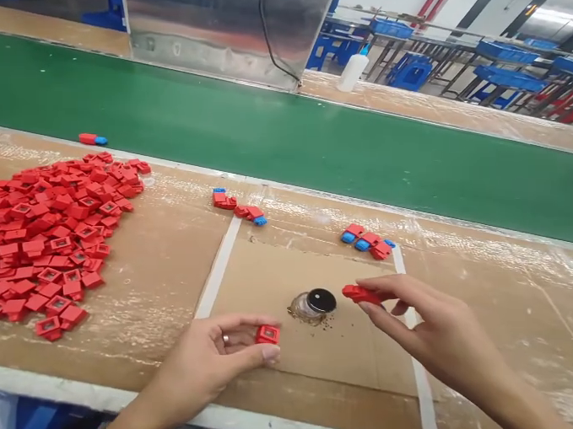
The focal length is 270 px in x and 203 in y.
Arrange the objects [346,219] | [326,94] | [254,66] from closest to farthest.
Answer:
[346,219] < [254,66] < [326,94]

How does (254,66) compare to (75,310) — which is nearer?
(75,310)

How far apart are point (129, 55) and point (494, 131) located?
141.1 centimetres

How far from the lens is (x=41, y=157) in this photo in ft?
1.397

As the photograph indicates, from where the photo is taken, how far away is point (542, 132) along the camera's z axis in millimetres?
1234

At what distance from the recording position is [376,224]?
52.6 centimetres

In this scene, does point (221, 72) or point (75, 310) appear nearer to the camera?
point (75, 310)

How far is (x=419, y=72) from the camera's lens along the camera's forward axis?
11.742 feet

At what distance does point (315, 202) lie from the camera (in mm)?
521

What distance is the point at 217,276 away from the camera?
0.362m

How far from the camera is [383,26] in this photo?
8.708 feet

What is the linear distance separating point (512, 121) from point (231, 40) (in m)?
1.259

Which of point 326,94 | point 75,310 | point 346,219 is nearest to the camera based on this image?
point 75,310

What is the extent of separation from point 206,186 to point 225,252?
0.563 ft

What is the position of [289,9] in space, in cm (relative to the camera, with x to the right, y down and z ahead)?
(1.1, -76.9, 68.7)

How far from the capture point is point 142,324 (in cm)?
30.3

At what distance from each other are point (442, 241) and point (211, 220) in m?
0.419

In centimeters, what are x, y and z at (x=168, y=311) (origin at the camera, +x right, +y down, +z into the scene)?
(-14.0, 15.0, 32.0)

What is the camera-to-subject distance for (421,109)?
108.6cm

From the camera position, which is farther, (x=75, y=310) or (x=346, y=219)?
(x=346, y=219)

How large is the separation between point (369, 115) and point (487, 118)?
614 mm

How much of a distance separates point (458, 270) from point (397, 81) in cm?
384.7

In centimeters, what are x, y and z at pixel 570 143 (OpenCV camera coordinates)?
(113.2, -38.8, 121.7)
